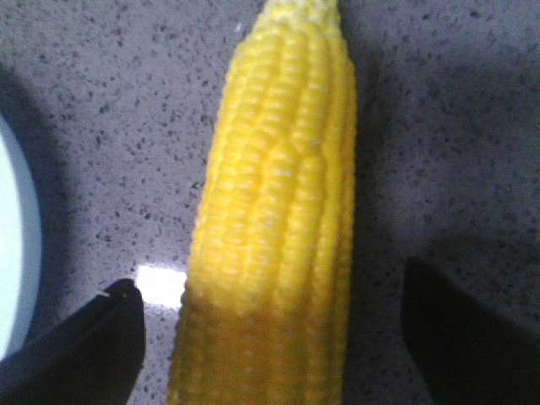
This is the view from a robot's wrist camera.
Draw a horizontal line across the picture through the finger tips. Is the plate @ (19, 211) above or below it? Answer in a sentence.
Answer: The plate @ (19, 211) appears above the finger tips in the picture.
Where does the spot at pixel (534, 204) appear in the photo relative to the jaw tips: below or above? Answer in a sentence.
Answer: The spot at pixel (534, 204) appears above the jaw tips in the photo.
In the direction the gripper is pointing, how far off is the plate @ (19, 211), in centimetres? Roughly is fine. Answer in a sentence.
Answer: Along the gripper's pointing direction, the plate @ (19, 211) lies ahead of the fingertips by 4 cm.
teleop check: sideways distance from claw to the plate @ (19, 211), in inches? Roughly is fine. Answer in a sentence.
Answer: The left/right displacement of the plate @ (19, 211) relative to the tool tip is 4 in left.
